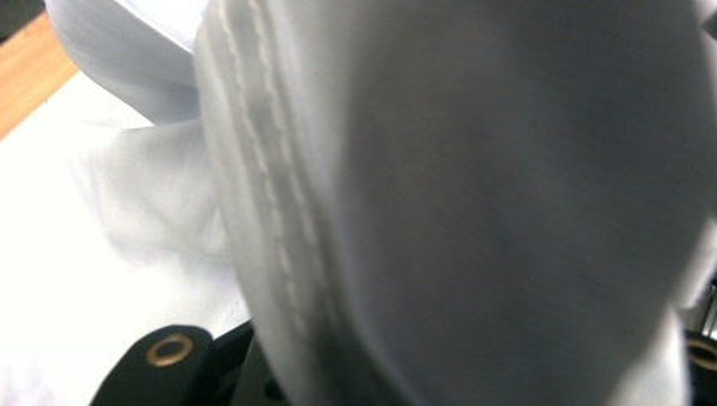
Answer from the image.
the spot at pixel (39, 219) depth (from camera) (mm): 348
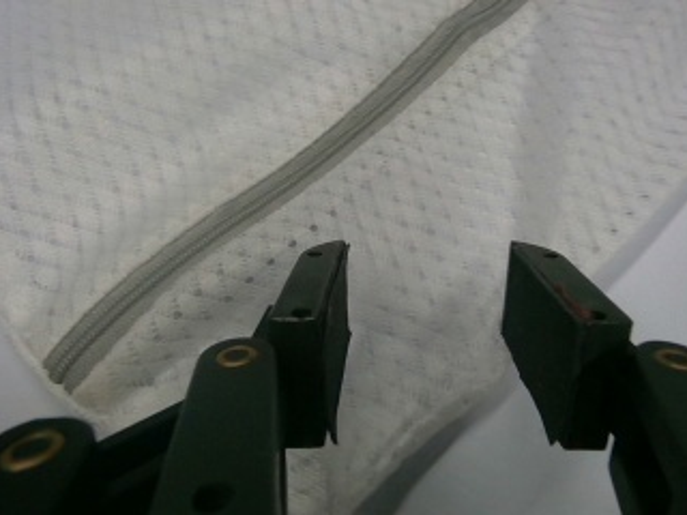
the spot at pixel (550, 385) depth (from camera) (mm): 76
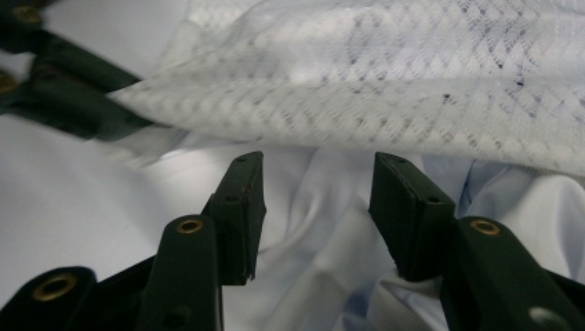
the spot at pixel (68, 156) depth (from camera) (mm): 167
